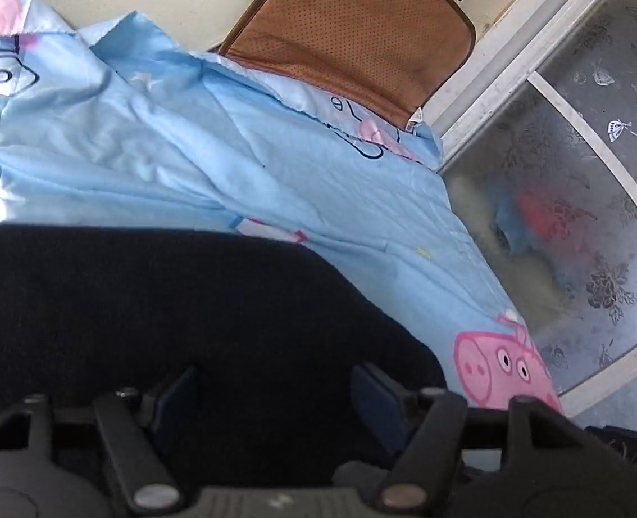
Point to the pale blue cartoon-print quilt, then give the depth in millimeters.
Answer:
(169, 152), 283 millimeters

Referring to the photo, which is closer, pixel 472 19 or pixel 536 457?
pixel 536 457

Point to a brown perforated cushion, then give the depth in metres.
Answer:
(360, 28), 0.475 metres

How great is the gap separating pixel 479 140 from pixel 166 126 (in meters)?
0.56

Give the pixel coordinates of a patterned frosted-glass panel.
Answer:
(618,203)

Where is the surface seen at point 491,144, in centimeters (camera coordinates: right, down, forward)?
(30.2, -19.7, 66.4)

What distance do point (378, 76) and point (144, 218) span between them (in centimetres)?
45.1

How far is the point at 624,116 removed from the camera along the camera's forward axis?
1.614 feet

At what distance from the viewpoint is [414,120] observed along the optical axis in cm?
66.0

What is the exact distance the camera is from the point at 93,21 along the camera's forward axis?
334 mm

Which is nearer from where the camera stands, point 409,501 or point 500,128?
point 409,501

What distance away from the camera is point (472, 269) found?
0.49 metres

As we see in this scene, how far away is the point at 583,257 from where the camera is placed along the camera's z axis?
0.56 meters

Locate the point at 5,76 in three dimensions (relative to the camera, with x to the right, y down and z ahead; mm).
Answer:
(-238, -147, 235)

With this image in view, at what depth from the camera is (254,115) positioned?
0.40 meters

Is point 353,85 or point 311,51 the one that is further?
point 353,85

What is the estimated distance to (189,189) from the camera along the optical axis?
10.42 inches

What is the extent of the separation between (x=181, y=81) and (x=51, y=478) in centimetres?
39.4

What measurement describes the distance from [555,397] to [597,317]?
18.2 centimetres

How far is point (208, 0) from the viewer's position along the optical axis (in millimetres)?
380
